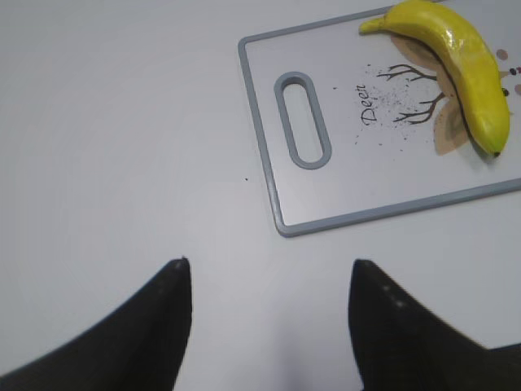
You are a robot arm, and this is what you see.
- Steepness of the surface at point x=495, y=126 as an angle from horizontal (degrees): 10
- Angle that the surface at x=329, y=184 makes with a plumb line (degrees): 90
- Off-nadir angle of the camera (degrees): 20
